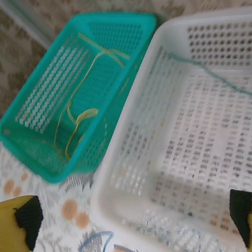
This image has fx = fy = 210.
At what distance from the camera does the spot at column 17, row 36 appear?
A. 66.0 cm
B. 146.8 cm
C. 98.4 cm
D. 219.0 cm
A
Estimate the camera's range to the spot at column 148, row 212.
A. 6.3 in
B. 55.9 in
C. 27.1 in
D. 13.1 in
D
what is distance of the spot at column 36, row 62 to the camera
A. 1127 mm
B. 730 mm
B
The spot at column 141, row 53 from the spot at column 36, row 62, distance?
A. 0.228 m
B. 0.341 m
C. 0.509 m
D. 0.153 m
C
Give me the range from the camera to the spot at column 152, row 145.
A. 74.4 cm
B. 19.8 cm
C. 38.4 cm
C
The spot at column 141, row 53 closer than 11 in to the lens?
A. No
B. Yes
A
